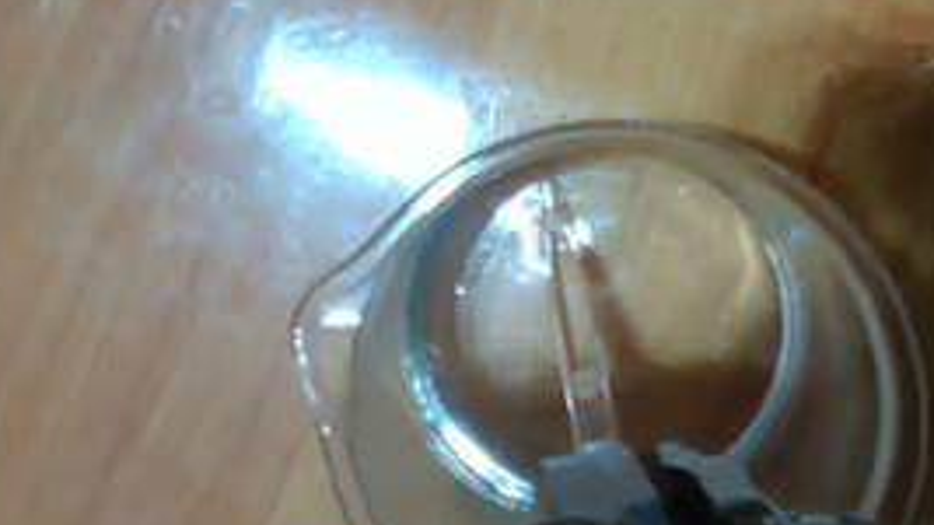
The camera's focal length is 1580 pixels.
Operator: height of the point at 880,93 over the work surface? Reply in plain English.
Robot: It's 0 centimeters up.
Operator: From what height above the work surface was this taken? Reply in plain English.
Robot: It's 32 centimeters up.
